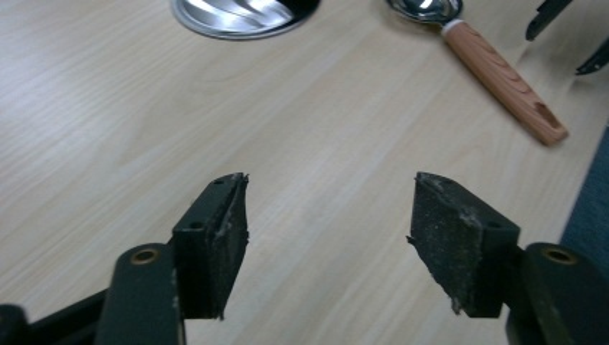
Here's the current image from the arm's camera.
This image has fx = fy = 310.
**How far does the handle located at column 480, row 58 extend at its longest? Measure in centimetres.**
Approximately 13.2cm

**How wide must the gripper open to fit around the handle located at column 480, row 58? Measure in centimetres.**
Approximately 2.3cm

